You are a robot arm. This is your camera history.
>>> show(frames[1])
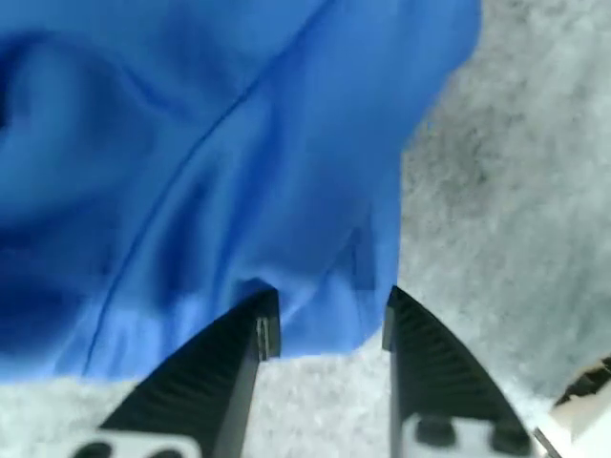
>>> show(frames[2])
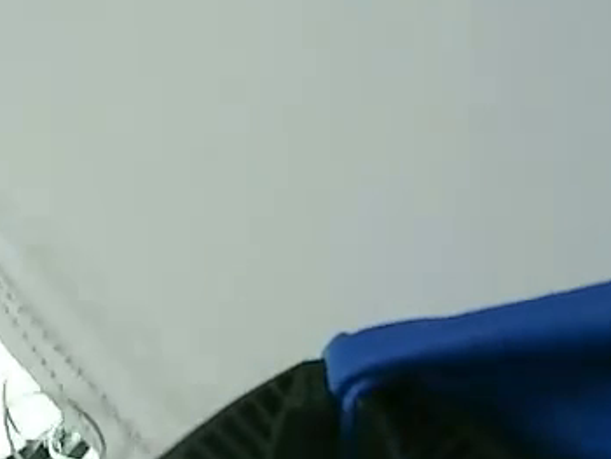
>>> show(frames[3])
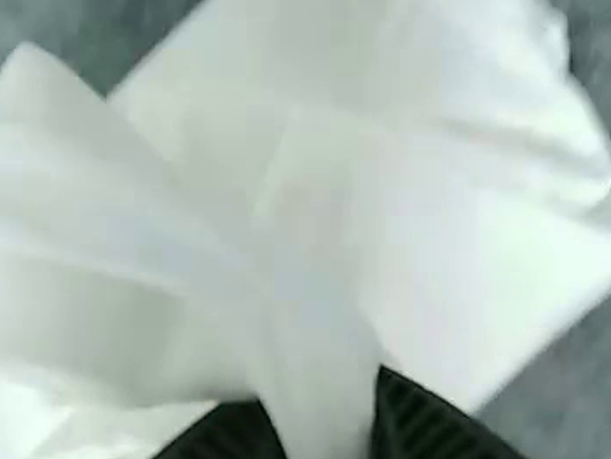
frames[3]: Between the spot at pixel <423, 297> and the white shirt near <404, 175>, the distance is 30 mm.
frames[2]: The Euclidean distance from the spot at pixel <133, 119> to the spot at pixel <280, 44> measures 126 mm.
